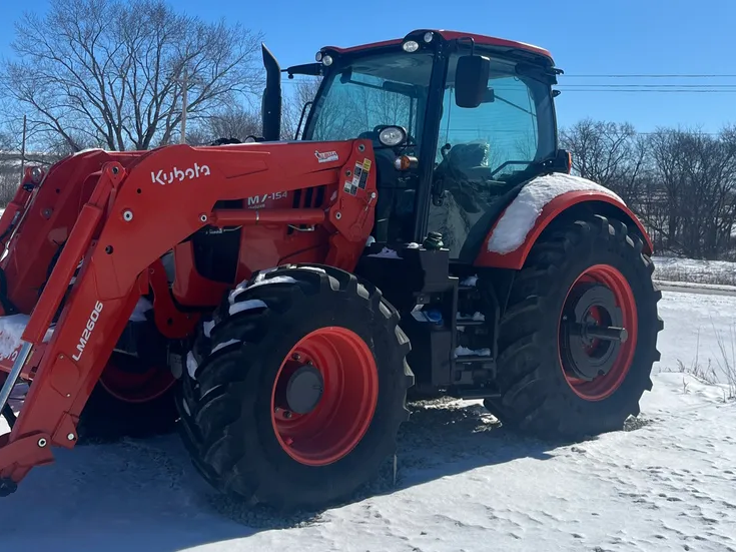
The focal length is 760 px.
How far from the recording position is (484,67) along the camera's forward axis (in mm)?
4592

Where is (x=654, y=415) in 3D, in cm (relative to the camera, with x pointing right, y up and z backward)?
(220, -107, -587)

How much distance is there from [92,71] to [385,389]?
27.8 metres

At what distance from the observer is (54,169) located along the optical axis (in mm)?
4194

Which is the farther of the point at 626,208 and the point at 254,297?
the point at 626,208

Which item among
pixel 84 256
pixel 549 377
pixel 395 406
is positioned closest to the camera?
pixel 84 256

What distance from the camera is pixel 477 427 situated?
5.40 m

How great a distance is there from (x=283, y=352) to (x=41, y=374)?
107 cm

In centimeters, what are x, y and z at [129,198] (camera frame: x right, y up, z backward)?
(-111, 36, -355)

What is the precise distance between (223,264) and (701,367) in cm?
605

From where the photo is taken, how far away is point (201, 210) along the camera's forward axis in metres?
3.85

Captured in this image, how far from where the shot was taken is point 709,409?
6001mm

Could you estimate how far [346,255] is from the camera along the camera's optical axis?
15.2ft

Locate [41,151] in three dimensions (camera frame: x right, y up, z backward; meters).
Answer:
(-12.67, 4.82, -29.55)

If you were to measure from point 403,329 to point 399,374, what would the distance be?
0.67 metres

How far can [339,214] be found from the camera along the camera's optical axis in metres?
4.48

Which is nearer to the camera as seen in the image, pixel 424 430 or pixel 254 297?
pixel 254 297

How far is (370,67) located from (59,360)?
10.3 ft

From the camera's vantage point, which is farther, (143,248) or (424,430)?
(424,430)

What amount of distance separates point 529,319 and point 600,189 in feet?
4.07

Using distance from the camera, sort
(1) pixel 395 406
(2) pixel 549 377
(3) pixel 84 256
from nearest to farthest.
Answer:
(3) pixel 84 256 → (1) pixel 395 406 → (2) pixel 549 377

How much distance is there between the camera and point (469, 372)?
487 cm

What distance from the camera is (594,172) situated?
3888cm
